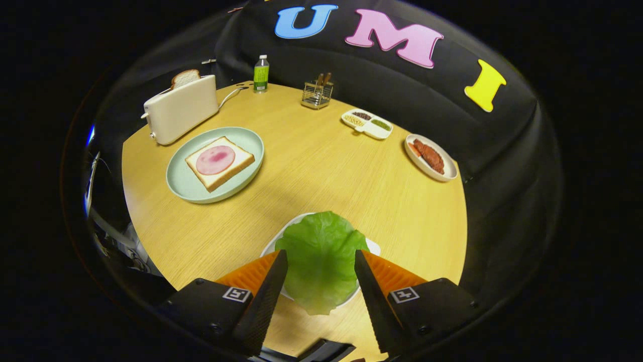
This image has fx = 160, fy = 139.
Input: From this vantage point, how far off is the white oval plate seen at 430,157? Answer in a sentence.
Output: As far as I can tell, the white oval plate seen at 430,157 is 0.394 m from the camera.
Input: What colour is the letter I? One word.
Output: Yellow
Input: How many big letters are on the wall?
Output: There are three big letters on the wall.
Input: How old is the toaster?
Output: Can't tell from the photo.
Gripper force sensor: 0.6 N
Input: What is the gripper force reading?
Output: The gripper force reading is 0.6 N.
